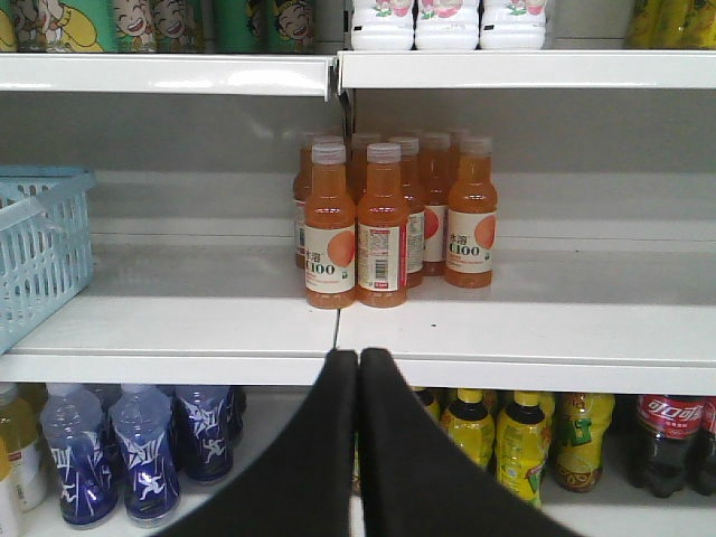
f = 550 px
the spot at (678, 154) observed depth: 829 mm
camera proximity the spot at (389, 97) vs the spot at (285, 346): the spot at (285, 346)
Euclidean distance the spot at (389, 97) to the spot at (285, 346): 424 mm
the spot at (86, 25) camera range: 509 mm
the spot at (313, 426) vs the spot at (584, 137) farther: the spot at (584, 137)
